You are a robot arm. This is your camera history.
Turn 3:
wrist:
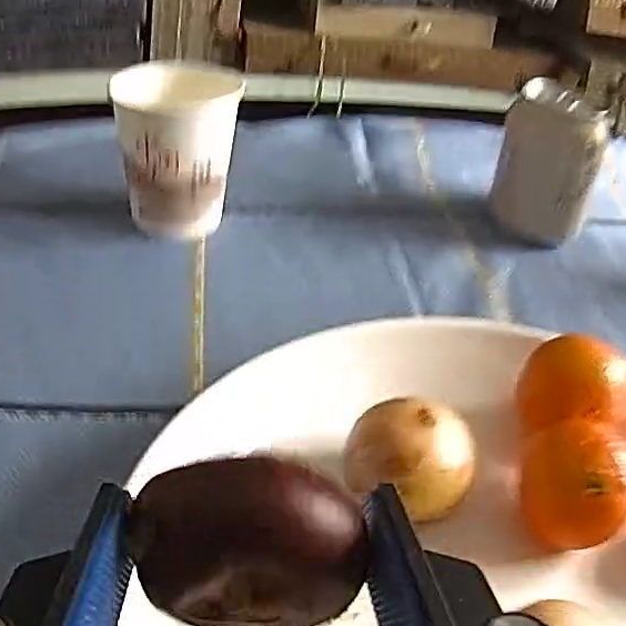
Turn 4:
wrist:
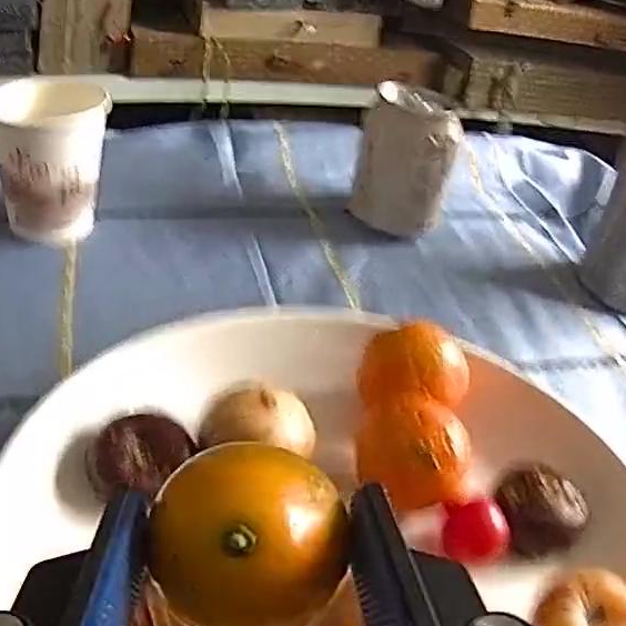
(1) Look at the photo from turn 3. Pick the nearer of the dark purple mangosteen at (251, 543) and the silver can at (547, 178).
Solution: The dark purple mangosteen.
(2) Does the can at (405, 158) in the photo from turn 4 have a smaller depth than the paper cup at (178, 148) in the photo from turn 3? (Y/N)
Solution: N.
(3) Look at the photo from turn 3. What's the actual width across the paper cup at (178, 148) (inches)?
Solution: 2.5 inches.
